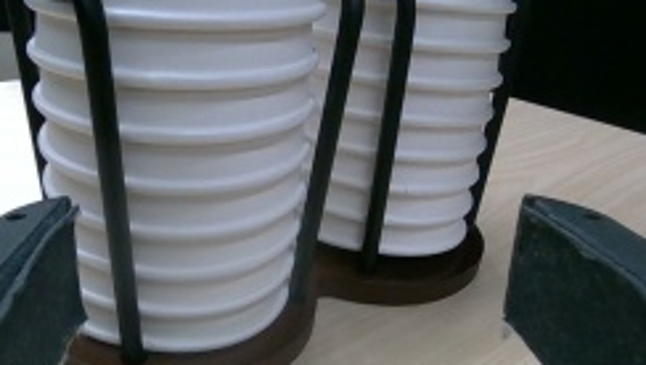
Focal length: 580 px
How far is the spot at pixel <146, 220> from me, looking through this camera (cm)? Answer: 15.4 centimetres.
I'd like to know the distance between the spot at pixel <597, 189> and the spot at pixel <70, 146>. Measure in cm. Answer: 33.8 centimetres.
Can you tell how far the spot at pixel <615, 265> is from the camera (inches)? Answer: 3.2 inches.
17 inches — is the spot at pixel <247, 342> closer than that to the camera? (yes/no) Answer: Yes.
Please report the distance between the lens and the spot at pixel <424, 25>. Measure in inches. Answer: 8.1 inches.
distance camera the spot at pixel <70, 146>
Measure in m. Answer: 0.149 metres.
